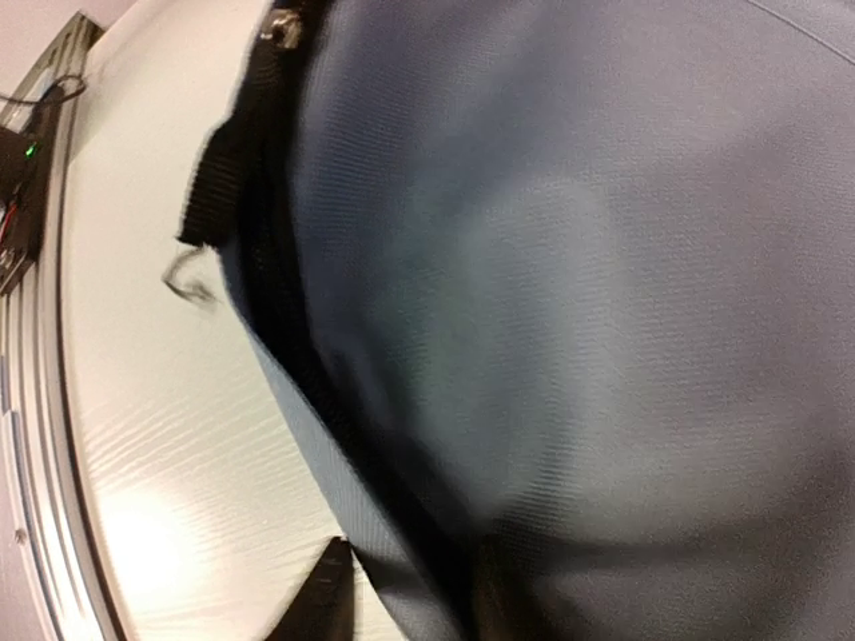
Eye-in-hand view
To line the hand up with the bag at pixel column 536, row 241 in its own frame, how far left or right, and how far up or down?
2.6 cm right, 5.8 cm up.
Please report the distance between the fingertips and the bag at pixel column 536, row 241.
7.6 cm.
